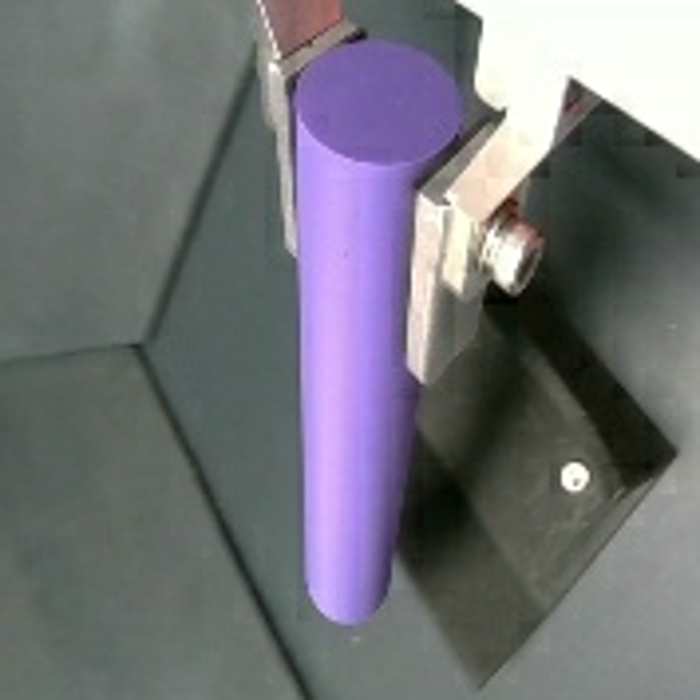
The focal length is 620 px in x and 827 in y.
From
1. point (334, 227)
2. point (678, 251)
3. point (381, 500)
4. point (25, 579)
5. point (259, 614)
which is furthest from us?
point (25, 579)

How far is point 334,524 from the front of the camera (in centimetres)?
18.5

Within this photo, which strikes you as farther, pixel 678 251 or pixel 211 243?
pixel 211 243

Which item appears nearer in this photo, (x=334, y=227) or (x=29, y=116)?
(x=334, y=227)

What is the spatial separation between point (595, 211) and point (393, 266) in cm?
17.2

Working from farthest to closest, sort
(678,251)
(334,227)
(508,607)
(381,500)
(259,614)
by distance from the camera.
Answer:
(259,614), (508,607), (678,251), (381,500), (334,227)

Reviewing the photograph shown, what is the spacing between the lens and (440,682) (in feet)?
1.024

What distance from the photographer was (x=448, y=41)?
0.307 m

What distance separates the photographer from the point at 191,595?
1.289 feet

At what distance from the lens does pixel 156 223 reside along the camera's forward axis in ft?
1.405

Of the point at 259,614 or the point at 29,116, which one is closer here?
the point at 259,614

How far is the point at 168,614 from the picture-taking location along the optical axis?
38.9 cm

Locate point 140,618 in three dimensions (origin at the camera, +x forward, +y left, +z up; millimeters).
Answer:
(390, 135, -130)

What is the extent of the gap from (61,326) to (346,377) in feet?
1.269

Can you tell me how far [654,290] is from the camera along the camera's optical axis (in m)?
0.249

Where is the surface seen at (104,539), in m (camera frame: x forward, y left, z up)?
(0.415, 0.168, -0.097)

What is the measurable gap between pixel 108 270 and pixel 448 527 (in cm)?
28.9

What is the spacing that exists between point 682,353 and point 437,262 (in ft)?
0.575

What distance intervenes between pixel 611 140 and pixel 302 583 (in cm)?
24.8

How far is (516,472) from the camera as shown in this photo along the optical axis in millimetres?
278

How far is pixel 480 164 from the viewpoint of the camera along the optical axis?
10.3 centimetres

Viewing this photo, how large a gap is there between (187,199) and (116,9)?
9.4cm

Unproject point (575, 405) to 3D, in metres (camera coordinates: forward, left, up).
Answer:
(0.210, -0.077, -0.014)
